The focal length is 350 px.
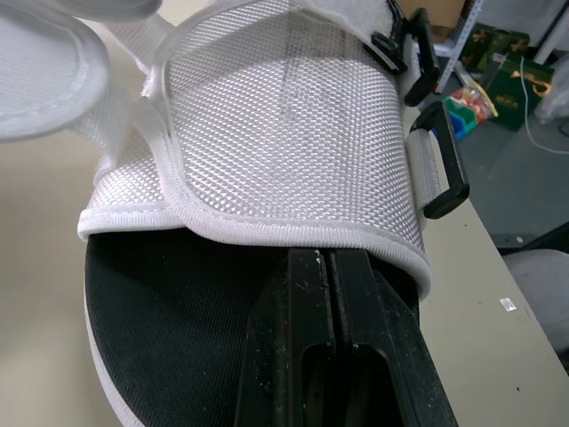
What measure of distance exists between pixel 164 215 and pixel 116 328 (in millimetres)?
32

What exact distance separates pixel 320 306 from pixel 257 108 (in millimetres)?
65

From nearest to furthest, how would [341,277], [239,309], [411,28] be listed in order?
[341,277] < [239,309] < [411,28]

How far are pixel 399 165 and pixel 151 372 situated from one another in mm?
89

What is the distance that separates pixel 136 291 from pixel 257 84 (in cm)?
7.1

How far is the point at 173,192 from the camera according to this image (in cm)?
9.4

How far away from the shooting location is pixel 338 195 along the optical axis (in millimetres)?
89

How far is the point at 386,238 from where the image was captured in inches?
3.40

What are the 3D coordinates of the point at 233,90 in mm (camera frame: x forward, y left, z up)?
(108, 16, 39)

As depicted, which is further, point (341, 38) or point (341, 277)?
point (341, 38)

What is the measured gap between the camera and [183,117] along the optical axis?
4.12 inches

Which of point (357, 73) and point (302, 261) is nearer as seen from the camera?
point (302, 261)

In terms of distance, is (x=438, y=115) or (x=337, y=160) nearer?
(x=337, y=160)

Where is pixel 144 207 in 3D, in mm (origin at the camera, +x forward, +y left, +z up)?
(97, 39, 2)

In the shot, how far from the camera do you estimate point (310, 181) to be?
0.297ft

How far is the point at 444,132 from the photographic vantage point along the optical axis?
120 mm

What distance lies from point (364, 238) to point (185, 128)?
0.06 metres

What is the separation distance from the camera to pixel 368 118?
0.351 ft

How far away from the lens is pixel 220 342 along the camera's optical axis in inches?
3.53

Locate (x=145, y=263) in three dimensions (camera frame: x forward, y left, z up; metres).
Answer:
(0.101, 0.041, -0.014)

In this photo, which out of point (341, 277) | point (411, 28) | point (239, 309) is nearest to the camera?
point (341, 277)

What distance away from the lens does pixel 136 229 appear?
0.10 meters
